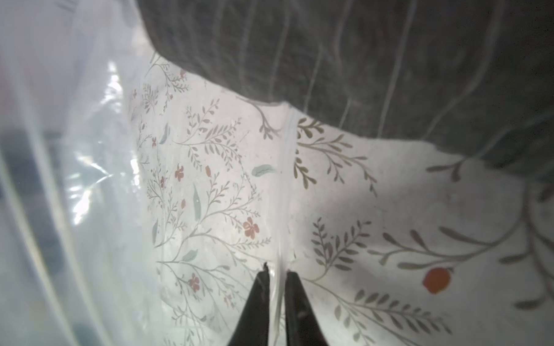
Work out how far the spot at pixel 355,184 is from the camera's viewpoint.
0.10m or so.

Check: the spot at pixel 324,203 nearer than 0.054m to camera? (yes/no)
no

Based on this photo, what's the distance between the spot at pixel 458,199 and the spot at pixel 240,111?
Around 0.13m, point to point.

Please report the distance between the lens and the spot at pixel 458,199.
I'd estimate 0.08m.

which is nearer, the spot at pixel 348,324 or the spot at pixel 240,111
The spot at pixel 348,324, I think.

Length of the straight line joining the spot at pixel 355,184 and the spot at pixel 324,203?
Looks like 0.02m.

